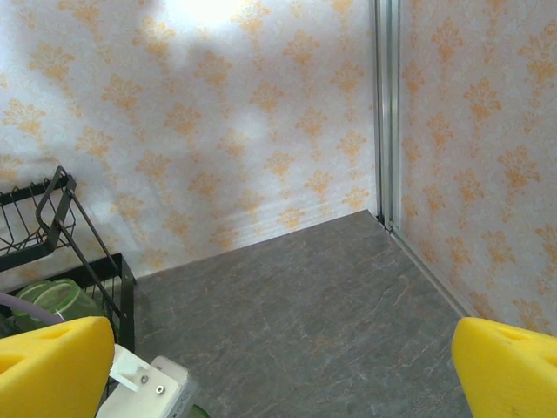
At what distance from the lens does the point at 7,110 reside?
48.3 centimetres

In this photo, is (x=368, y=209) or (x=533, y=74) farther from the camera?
(x=368, y=209)

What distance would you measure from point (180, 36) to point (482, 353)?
20.93 inches

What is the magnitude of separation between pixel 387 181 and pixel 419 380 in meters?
0.369

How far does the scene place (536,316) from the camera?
42.2 cm

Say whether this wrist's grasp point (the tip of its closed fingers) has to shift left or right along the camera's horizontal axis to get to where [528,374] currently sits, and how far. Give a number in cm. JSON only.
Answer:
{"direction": "right", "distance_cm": 4.9}

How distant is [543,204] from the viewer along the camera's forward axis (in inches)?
14.41

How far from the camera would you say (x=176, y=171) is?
592 millimetres

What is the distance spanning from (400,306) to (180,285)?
0.395 m

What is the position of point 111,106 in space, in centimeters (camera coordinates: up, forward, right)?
(15.1, 51.5, -25.9)

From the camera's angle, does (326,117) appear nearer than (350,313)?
No

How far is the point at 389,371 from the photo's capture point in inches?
17.43

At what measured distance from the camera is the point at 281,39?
52.2 centimetres

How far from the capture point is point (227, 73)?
1.740ft

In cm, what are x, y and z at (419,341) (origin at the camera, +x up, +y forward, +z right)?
(-18.8, 46.8, 19.1)

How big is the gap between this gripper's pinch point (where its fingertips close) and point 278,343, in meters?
0.446

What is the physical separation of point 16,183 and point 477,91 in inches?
26.79

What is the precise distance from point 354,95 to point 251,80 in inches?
7.23

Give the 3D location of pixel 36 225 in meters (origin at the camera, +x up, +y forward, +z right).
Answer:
(-0.033, 0.579, -0.422)

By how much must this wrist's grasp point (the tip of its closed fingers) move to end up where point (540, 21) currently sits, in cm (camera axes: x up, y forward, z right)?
(20.6, 22.0, 24.0)

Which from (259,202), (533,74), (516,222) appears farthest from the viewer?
(259,202)

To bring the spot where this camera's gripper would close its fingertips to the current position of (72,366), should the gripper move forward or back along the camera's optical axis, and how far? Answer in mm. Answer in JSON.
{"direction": "back", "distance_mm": 17}

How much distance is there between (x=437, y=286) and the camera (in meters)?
0.542

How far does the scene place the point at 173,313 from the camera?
0.589 meters

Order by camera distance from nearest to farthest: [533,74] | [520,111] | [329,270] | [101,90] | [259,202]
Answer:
[533,74] < [520,111] < [101,90] < [329,270] < [259,202]

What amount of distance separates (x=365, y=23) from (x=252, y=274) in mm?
469
